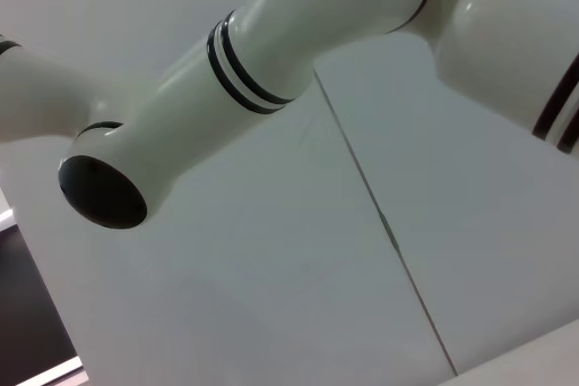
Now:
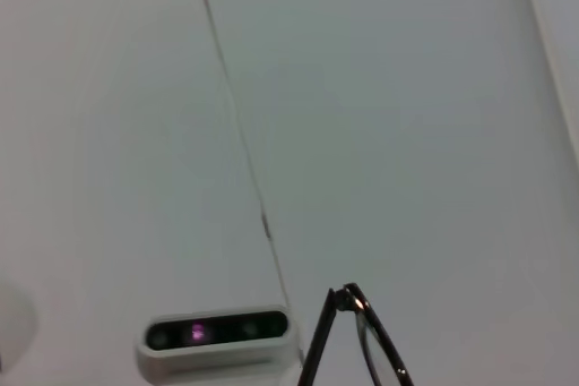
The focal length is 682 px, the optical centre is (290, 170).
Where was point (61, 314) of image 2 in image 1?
[155, 234]
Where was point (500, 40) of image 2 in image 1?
out of view
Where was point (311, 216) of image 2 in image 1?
[377, 103]
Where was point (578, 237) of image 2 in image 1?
out of view
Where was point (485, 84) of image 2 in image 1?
out of view
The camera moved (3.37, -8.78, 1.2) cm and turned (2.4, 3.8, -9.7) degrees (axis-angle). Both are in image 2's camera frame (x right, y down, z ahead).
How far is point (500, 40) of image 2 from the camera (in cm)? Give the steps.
Match in image 1: out of view, so can't triangulate
Depth by eye ≈ 85.1 cm
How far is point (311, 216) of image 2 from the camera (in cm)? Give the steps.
Match in image 1: (377, 103)
Lens distortion: small
Corrected for the turn = (377, 103) rotated by (-2.4, -3.8, 9.7) degrees = (339, 144)
Shift in y = 144 − 216 = -72 px
Pixels from centre = 144 − 170 = -26 px
Depth = (focal length × move down − pixels from centre × move ahead) ÷ shift = (682 × (-8.78) − (-26) × 1.2) ÷ (-72) = (-5987.96 − (-31.2)) ÷ (-72) = -5956.76 ÷ (-72) = 82.7 cm
